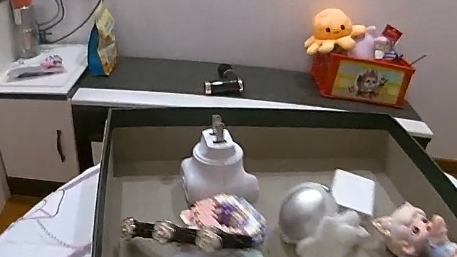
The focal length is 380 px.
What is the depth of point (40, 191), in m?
1.30
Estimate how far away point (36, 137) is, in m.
1.15
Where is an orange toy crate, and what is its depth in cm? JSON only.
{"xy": [366, 76], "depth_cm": 116.8}
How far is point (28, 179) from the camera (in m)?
1.27
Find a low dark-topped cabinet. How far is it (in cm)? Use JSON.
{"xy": [272, 86], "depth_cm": 124.7}
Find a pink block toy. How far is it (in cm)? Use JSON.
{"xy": [229, 218], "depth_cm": 26.2}
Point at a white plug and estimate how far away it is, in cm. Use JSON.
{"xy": [219, 166], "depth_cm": 28.3}
